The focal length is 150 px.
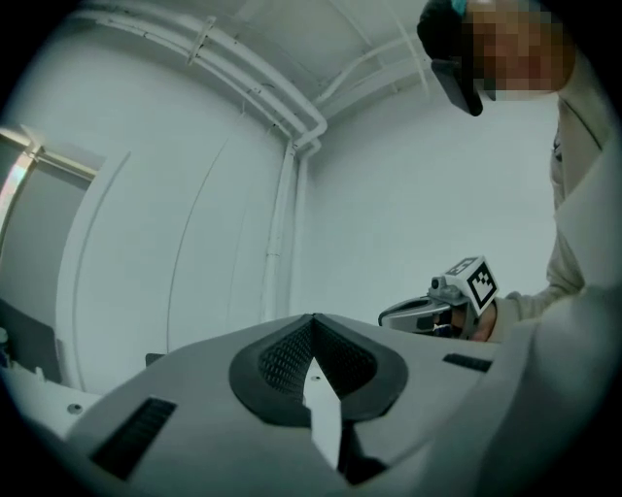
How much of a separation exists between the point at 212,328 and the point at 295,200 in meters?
1.345

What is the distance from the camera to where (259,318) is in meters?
0.929

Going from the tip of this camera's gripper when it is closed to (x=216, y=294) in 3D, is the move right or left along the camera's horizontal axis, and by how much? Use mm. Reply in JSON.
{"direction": "left", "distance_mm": 586}

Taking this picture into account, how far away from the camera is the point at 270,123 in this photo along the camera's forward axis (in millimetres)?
1426

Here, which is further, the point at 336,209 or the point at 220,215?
the point at 336,209

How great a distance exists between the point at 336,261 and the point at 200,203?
1.163 metres

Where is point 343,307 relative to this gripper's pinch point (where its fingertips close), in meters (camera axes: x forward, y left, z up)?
(1.043, -0.253, -0.461)

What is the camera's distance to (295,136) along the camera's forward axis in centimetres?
158.6

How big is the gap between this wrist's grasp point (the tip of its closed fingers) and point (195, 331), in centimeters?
93.7

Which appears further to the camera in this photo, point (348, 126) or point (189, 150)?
point (348, 126)

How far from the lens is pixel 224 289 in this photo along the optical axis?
81.6 centimetres

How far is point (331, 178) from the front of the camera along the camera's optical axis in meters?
1.739

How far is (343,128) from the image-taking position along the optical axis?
2038 millimetres

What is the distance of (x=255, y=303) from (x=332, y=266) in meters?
0.737

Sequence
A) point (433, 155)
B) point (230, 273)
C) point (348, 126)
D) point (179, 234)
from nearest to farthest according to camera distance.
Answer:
point (179, 234)
point (230, 273)
point (433, 155)
point (348, 126)

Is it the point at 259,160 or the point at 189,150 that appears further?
the point at 259,160

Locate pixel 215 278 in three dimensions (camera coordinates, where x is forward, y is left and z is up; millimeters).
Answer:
(787, 589, -198)

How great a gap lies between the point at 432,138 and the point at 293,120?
5.057 ft

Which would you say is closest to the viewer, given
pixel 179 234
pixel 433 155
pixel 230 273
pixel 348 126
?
pixel 179 234

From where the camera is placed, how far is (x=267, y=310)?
897 millimetres

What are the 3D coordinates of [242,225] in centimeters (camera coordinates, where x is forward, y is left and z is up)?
(100.4, 50.7, 14.6)

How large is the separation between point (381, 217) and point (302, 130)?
1.322 m

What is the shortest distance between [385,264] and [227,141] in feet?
5.454

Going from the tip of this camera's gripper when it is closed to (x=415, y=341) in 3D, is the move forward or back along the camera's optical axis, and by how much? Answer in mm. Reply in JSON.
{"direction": "back", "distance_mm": 55}

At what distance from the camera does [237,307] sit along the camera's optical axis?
84.9cm

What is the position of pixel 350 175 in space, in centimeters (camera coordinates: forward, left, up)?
(158.5, -44.5, 82.5)

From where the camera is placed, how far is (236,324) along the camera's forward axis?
31.99 inches
